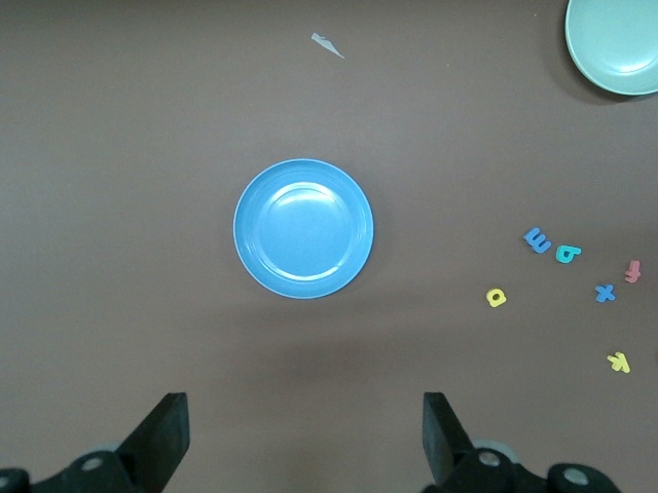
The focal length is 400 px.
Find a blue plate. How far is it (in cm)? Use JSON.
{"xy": [302, 223], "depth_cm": 58.1}
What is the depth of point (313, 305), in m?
0.598
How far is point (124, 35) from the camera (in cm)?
56.2
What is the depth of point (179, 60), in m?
0.565
